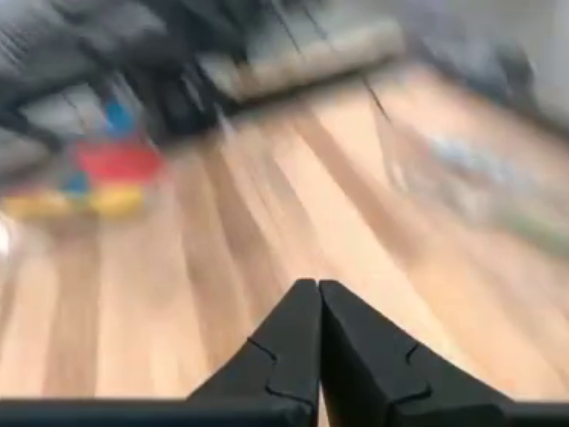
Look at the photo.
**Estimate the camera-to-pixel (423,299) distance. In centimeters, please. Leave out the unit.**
39.2

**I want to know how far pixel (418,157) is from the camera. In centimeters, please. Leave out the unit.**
55.3

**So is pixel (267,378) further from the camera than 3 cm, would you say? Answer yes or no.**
Yes

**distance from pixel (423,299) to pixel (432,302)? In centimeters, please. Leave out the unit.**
0.8

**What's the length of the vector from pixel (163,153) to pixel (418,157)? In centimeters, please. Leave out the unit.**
34.6

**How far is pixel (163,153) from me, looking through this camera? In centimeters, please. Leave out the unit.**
68.9

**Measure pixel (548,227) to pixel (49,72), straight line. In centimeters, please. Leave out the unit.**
85.9

